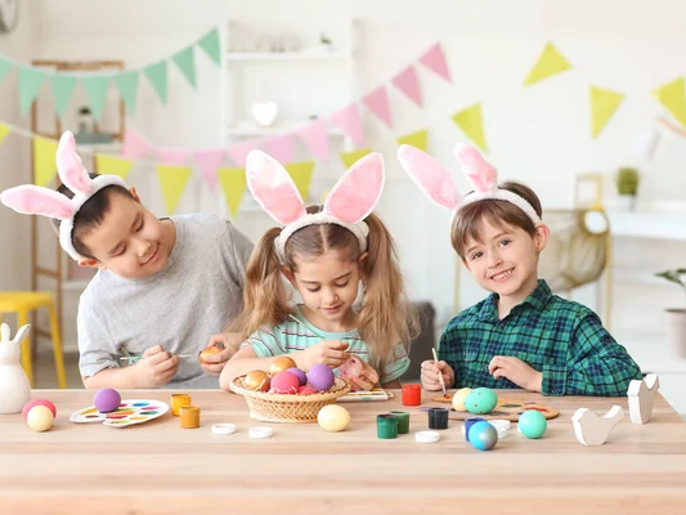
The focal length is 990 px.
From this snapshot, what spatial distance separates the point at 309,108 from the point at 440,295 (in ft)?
4.17

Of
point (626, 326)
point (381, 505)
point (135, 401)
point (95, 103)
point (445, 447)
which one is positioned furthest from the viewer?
point (626, 326)

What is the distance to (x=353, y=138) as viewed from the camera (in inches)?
208

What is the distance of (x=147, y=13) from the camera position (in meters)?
5.55

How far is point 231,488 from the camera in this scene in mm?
1196

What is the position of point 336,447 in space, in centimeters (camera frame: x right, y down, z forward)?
(-1, 26, 138)

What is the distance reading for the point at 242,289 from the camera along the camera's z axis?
2212 millimetres

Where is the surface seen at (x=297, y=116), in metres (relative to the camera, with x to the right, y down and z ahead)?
(-0.25, -0.78, 5.50)

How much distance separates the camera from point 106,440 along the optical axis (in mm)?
1417

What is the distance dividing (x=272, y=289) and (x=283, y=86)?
375 cm

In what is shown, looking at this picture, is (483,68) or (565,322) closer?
(565,322)

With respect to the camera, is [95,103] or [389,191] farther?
[389,191]

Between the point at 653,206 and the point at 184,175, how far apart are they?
2412 millimetres

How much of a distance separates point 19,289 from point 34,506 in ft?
15.3

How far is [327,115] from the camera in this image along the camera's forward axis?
5.48 meters

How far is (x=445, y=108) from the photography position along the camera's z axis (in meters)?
5.44

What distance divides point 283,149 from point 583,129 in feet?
5.43

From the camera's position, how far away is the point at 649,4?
5377 millimetres

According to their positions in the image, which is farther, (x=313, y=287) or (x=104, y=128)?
(x=104, y=128)

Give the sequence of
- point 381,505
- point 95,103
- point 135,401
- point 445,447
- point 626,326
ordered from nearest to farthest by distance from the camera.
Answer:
1. point 381,505
2. point 445,447
3. point 135,401
4. point 95,103
5. point 626,326

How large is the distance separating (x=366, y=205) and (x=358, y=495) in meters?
0.71

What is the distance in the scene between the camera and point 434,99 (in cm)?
543

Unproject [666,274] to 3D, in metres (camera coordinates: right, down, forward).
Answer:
(1.28, 0.07, 3.95)
